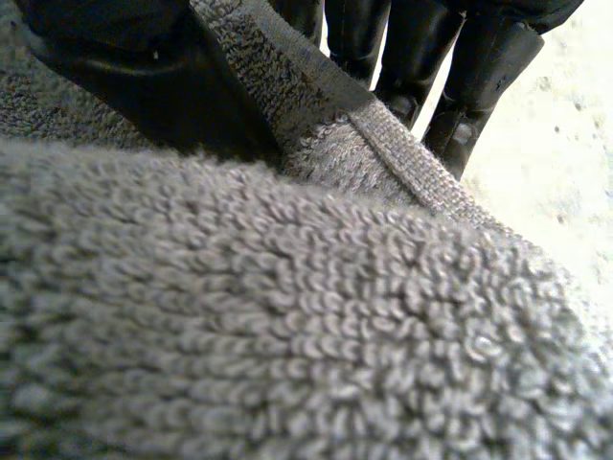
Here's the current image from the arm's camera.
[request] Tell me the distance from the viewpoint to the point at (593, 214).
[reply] 408 mm.
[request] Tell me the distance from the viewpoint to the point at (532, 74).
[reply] 400 mm.
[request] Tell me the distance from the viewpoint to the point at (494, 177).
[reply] 437 mm.
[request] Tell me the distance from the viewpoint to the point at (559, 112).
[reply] 398 mm.
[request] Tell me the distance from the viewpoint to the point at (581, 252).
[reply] 420 mm.
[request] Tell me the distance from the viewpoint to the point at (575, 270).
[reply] 426 mm.
